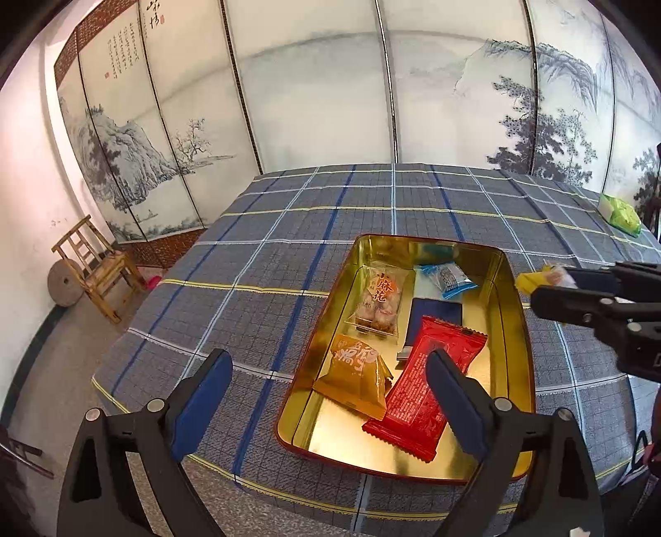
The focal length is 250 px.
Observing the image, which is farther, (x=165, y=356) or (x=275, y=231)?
(x=275, y=231)

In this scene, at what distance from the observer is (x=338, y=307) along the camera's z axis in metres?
0.247

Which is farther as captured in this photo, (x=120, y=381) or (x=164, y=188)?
(x=164, y=188)

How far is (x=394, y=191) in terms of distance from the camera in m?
0.486

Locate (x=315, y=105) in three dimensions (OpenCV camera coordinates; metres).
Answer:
(-0.042, -0.566, 0.675)

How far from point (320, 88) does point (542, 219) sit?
2.336 ft

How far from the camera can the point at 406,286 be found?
28.0 centimetres

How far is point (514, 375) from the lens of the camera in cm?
16.4

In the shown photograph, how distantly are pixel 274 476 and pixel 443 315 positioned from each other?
20.9 centimetres

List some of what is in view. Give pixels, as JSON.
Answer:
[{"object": "red packet", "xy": [423, 386]}]

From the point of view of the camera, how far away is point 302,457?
16.6 cm

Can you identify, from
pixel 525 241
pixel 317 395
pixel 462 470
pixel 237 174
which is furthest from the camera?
pixel 237 174

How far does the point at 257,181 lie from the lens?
68.5cm

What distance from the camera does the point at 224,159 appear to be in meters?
0.895

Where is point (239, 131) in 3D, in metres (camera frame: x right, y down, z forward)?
(-0.332, -0.558, 0.786)

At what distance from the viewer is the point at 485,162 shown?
26.21 inches

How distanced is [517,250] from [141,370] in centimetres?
54.7

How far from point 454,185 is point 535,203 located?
0.635ft
